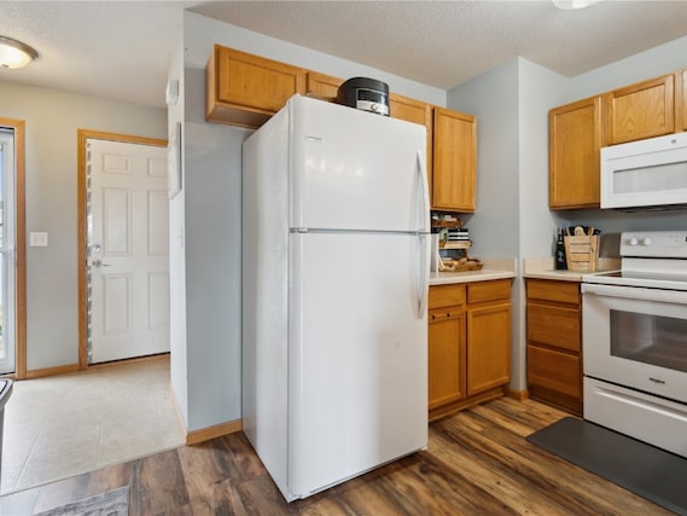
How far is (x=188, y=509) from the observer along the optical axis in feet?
5.00

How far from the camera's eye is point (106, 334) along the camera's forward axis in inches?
133

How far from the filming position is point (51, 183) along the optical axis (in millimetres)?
3098

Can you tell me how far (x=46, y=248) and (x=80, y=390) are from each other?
1.25m

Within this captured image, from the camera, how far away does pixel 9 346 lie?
305 cm

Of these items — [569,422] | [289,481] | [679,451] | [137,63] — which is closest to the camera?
[289,481]

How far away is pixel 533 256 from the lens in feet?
8.66

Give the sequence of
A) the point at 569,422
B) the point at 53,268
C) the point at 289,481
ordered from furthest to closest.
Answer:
1. the point at 53,268
2. the point at 569,422
3. the point at 289,481

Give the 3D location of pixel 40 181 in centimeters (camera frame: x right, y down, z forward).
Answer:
(-255, -64, 306)

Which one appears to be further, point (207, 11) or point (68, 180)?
point (68, 180)

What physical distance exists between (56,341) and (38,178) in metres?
1.39

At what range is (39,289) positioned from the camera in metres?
3.06

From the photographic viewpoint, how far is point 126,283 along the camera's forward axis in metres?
3.44

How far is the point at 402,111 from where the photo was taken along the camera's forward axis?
2.49m

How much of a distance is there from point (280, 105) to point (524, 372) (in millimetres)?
2416

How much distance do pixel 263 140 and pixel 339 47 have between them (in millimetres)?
1094

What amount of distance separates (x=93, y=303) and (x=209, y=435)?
202 centimetres

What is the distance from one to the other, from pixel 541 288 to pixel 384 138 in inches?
63.6

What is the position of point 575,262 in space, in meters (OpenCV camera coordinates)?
(1.70, 0.04, 2.62)

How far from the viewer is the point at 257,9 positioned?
2007 millimetres

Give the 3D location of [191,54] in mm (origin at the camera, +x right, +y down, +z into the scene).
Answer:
(-849, -1135, 2025)

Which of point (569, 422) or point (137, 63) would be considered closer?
point (569, 422)

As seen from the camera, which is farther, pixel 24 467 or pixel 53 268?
pixel 53 268
